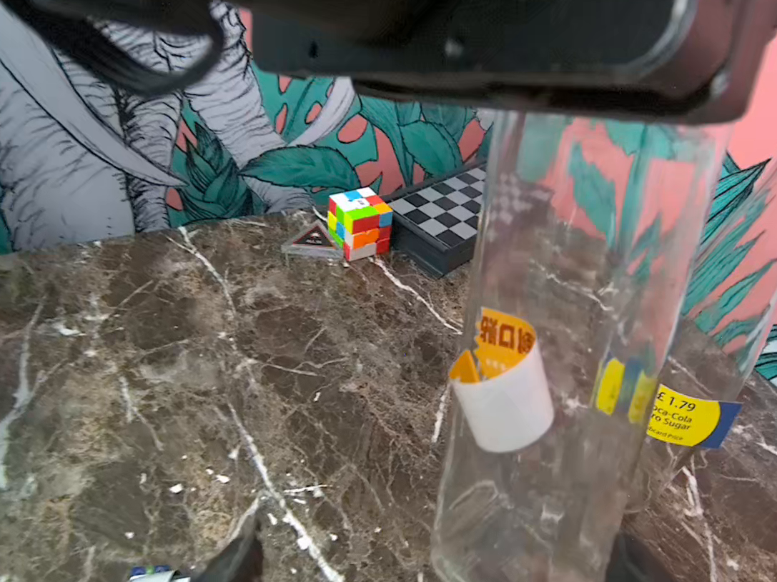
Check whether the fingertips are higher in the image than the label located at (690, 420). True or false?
False

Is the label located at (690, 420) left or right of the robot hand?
right

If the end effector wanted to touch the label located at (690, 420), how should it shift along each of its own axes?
Right 0.165 metres / down 0.123 metres / forward 0.178 metres

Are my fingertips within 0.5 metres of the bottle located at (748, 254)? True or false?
True

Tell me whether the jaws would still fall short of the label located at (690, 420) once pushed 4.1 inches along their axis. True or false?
True

